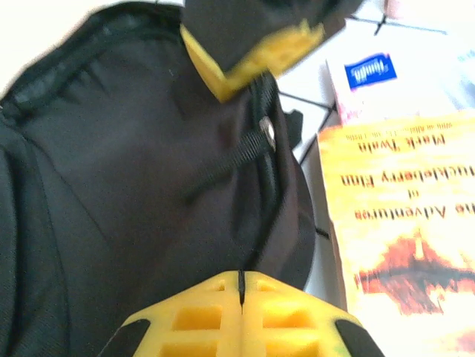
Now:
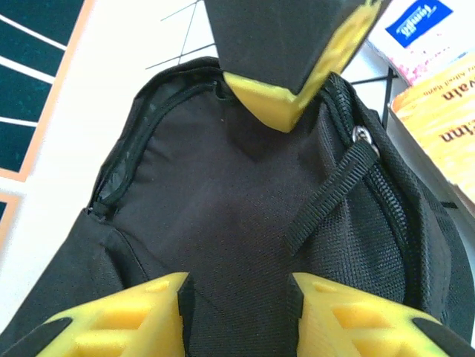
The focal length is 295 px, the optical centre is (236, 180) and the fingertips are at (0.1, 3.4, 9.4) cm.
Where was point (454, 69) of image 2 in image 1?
[376, 127]
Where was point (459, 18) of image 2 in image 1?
[397, 85]
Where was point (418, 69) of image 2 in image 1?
[352, 114]
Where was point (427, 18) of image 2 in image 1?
[378, 74]
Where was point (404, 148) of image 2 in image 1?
[313, 175]
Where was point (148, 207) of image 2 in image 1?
[67, 126]
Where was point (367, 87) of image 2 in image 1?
[312, 109]
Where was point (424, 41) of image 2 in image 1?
[367, 92]
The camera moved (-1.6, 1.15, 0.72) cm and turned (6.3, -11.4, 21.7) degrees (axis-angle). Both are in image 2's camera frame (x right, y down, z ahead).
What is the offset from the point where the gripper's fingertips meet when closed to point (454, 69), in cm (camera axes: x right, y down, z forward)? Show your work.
Same point in image 1: (376, 127)
Lens distortion: small, but the parallax is too slight for a reliable depth
Depth ≈ 18.1 cm
Right of the camera ≈ 13.6 cm
Down from the camera ≈ -6.9 cm
From the fingertips = (right, down, depth) - fingertips = (13.6, -6.9, 18.1) - (0.1, 3.4, 9.4) = (13.5, -10.3, 8.7) cm
Is that point where the fingertips would close? no
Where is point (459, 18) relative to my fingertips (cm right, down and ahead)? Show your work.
Same point in image 1: (397, 85)
Lens distortion: small
Corrected for the turn = (397, 85) rotated by (-6.3, 11.4, -21.7) degrees = (425, 42)
Disparity in x = 425 - 459 = -34 px
Pixels from centre = 425 - 236 = 189 px
Depth = (focal length × move right - pixels from centre × move ahead) / disparity = (295 × (-1.6) - 189 × 0.72) / (-34) = (-472 - 136.08) / (-34) = -608.08 / (-34) = 17.9 cm
Right of the camera ≈ 13.7 cm
Down from the camera ≈ -9.9 cm
From the fingertips = (right, down, depth) - fingertips = (13.7, -9.9, 17.9) - (0.1, 3.4, 9.4) = (13.6, -13.3, 8.5) cm
Is that point where the fingertips would close? no
